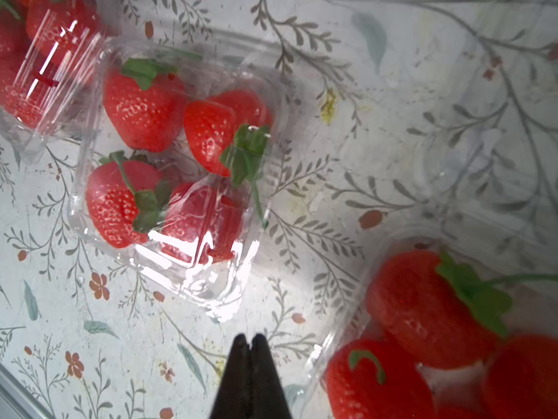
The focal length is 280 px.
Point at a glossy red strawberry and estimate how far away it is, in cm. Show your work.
Location: (378, 392)
Endpoints: (327, 392), (430, 392)
Apparent span = 430 − 327 = 103 px
Physical span ≈ 3.8 cm
Depth = focal length × physical span / apparent span = 280 × 3.8 / 103 = 10.3 cm
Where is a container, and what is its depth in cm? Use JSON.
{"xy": [30, 63], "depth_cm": 14.6}
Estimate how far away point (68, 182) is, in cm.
19.5
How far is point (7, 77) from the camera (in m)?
0.15
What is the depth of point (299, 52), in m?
0.14
